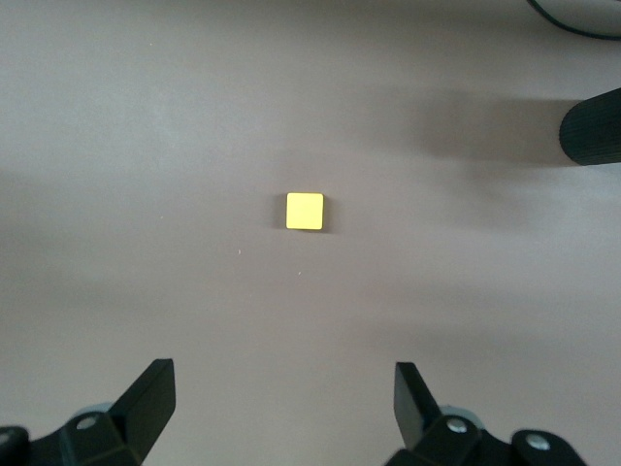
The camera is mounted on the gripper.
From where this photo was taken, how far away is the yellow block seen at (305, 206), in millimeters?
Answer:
520 millimeters
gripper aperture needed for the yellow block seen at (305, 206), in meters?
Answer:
0.050 meters
